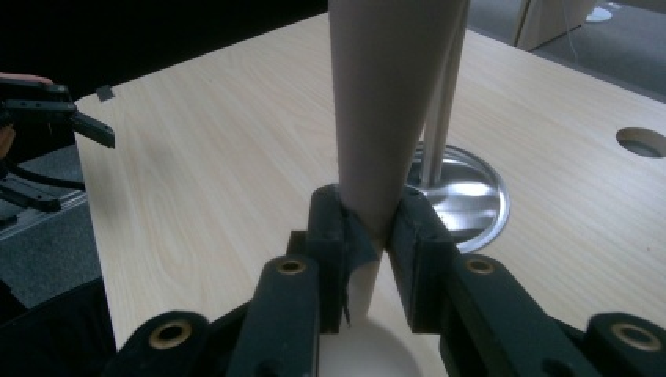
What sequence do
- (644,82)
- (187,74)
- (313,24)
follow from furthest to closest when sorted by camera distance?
(644,82) > (313,24) > (187,74)

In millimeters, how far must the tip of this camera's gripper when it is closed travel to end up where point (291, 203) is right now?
234

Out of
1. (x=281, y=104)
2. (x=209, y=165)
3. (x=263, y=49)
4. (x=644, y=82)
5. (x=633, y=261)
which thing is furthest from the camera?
(x=644, y=82)

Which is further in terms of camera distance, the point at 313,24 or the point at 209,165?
the point at 313,24

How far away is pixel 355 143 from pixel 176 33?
2.539 feet

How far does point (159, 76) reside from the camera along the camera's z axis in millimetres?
552

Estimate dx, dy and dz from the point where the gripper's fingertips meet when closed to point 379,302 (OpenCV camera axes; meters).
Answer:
(0.027, 0.081, 0.150)

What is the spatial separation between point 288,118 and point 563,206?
0.316 metres

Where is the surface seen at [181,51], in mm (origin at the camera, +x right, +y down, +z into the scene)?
(-321, -292, 723)

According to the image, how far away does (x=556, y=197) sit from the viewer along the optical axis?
0.316 meters

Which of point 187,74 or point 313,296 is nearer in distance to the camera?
point 313,296

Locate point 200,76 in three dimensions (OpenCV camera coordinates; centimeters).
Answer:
(-21.0, -17.8, 54.0)

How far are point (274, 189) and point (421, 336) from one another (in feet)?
0.652

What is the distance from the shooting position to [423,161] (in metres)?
0.329

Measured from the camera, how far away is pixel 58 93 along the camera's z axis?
1.073ft

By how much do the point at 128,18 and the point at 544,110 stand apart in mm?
723

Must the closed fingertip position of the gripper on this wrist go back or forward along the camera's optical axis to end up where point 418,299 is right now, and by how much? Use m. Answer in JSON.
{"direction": "back", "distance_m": 0.035}

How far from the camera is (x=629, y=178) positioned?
32.5cm

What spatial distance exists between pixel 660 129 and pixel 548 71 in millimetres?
149

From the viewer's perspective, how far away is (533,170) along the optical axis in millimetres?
342

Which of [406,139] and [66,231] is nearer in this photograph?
[406,139]

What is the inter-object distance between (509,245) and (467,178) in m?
0.078

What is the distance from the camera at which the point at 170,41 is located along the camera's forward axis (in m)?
0.702

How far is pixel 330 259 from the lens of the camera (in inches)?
3.00

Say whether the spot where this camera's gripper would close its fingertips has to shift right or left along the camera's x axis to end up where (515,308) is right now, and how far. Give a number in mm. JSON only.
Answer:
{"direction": "right", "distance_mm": 22}

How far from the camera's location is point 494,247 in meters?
0.286

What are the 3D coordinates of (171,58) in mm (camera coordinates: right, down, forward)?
(-340, -274, 720)
